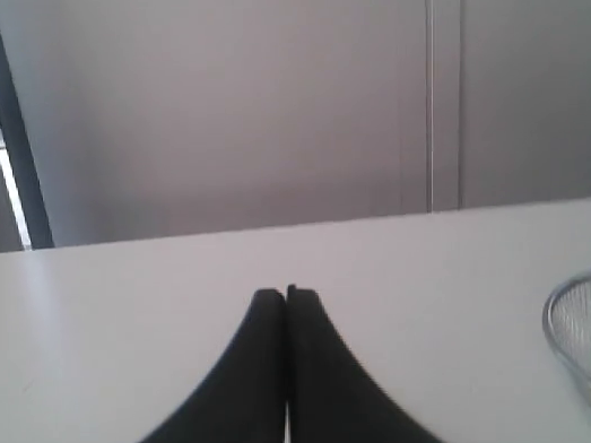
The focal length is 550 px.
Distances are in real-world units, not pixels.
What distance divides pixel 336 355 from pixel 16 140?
0.992 m

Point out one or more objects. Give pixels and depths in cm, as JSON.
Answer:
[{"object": "basket", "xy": [584, 324], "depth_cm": 46.1}]

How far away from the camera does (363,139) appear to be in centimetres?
96.0

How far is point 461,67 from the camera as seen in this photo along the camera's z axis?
90.4 centimetres

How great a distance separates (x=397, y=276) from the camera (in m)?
0.625

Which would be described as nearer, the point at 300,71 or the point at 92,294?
the point at 92,294

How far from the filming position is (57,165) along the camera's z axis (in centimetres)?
98.9

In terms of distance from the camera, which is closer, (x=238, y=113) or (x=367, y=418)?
(x=367, y=418)

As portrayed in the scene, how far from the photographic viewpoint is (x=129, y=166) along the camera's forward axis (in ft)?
3.239

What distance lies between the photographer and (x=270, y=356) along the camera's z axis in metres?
0.089

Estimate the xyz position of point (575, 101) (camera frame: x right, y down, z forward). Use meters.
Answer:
(0.459, -0.198, 0.925)

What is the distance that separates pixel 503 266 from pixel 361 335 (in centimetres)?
21.0

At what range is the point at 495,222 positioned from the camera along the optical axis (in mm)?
751

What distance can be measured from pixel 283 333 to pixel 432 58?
88.1cm

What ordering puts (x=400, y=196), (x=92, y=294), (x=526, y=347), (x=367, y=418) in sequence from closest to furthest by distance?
(x=367, y=418), (x=526, y=347), (x=92, y=294), (x=400, y=196)

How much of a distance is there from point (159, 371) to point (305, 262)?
0.235 metres

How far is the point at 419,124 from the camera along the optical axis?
946 mm

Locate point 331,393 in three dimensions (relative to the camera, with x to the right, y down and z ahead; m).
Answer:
(0.005, 0.024, 0.079)
